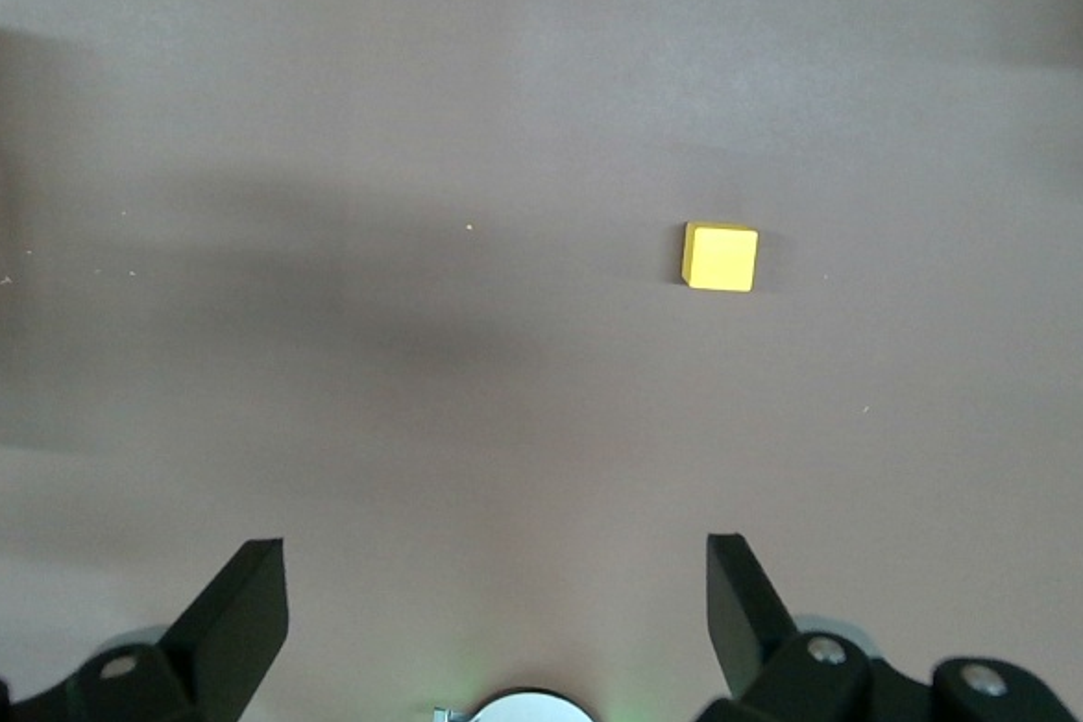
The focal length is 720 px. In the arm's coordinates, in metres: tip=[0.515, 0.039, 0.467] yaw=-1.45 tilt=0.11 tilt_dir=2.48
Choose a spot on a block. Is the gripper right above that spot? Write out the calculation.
Block: at (719, 253)
Going straight down, the gripper lands at: (568, 252)
Offset right in the image ≈ 0.124 m
Offset up in the image ≈ 0.006 m
Image right, in the arm's axes = (cos(yaw), sin(yaw)) = (cos(-1.45), sin(-1.45)) = (0.121, -0.993)
Image up, in the arm's axes = (-sin(yaw), cos(yaw)) = (0.993, 0.121)
Move = offset right × image right + offset up × image up = 0.124 × (0.121, -0.993) + 0.006 × (0.993, 0.121) = (0.021, -0.122) m
New position = tip + move = (0.515, 0.039) + (0.021, -0.122) = (0.536, -0.083) m
Distance to move = √(0.021² + (-0.122)²) = 0.124 m
Lined up (within 0.02 m)? 0.124 ≥ 0.02, so no
